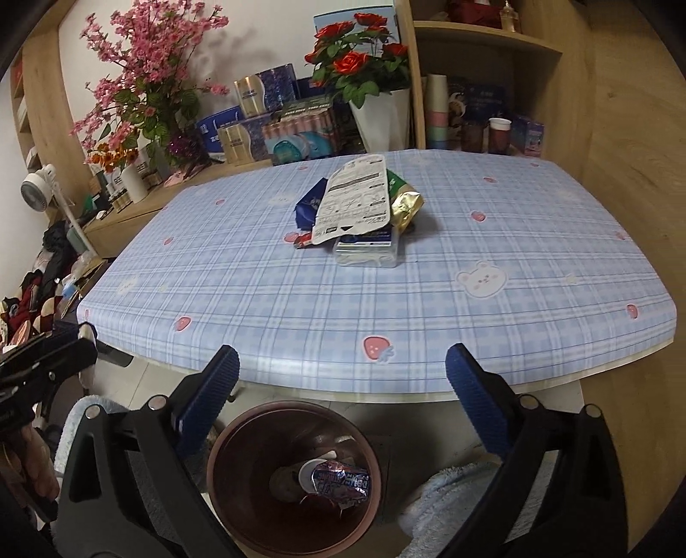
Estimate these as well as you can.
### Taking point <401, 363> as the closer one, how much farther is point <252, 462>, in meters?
0.153 m.

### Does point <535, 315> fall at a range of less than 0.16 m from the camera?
No.

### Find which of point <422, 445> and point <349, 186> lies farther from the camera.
Point <422, 445>.

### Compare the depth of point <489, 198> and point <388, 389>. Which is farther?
Point <489, 198>.

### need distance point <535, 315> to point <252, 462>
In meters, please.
0.516 m.

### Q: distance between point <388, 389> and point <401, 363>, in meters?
0.027 m.

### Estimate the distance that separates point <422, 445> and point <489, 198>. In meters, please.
0.588 m.

